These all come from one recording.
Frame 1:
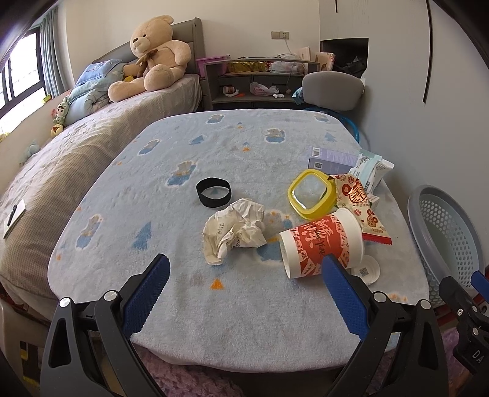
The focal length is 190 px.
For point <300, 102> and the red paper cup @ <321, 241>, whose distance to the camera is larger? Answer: Point <300, 102>, by depth.
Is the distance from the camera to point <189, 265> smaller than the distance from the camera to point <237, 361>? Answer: no
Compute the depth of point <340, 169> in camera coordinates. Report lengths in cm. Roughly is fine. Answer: About 31 cm from the camera.
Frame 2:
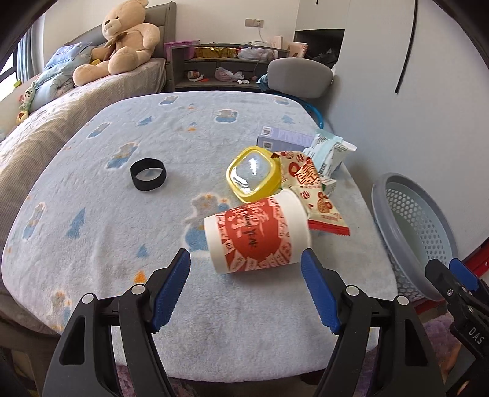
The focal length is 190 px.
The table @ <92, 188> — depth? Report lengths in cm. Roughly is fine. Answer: It's roughly 23 cm from the lens.
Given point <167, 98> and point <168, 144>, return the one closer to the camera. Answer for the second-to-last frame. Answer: Point <168, 144> is closest.
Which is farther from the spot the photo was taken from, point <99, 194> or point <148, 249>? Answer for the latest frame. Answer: The more distant is point <99, 194>.
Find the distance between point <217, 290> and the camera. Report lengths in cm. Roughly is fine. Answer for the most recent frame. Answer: It's 17 cm away.
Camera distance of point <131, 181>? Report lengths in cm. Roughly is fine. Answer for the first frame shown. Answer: Looks like 36 cm.
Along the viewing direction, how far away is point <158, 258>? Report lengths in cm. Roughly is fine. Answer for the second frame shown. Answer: Depth: 18 cm.
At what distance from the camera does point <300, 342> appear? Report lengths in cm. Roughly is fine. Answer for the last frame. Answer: It's roughly 14 cm from the lens.
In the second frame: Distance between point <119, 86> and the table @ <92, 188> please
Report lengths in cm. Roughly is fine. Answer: roughly 86 cm
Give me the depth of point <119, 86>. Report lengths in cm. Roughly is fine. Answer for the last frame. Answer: It's 66 cm away.
